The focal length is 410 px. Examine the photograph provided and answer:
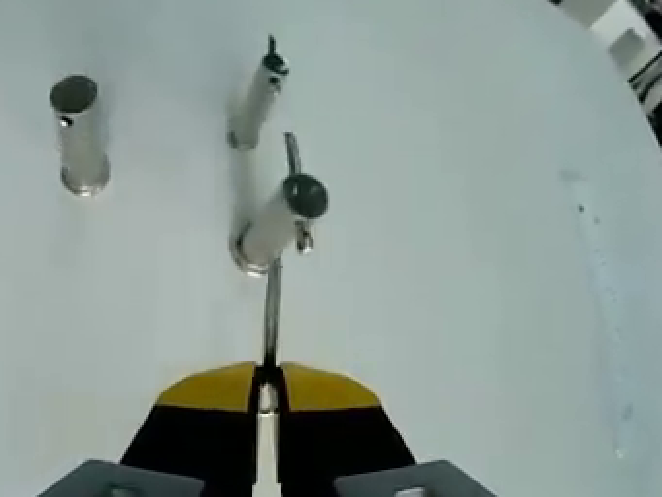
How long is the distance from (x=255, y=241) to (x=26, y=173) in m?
0.12

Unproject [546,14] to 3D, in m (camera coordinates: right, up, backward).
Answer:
(0.428, 0.400, -0.605)

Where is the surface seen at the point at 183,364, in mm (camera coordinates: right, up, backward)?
(-63, -53, -171)

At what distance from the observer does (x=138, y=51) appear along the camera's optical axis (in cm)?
21.0

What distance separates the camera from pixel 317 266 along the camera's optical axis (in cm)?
21.7

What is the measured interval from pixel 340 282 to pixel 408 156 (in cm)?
10.9

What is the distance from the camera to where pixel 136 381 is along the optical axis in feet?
0.52

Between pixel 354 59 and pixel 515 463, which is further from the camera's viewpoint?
pixel 354 59

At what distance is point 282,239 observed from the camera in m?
0.17

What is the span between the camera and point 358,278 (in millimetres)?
226

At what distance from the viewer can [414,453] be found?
0.680 feet

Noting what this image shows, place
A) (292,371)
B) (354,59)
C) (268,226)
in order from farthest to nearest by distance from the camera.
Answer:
(354,59)
(268,226)
(292,371)

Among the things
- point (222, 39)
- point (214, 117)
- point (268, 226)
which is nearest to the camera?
point (268, 226)

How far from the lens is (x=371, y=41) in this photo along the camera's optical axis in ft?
1.02

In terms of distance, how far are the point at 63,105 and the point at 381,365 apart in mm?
192

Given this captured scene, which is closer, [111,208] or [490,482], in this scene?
[111,208]

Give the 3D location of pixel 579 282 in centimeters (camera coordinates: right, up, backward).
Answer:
(23.1, -3.9, -33.2)

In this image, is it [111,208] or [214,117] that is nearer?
[111,208]

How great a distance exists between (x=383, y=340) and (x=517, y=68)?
378mm

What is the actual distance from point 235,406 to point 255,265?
4.56 inches

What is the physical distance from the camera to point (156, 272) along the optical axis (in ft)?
0.58

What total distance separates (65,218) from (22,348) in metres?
0.07

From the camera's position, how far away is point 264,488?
0.550ft
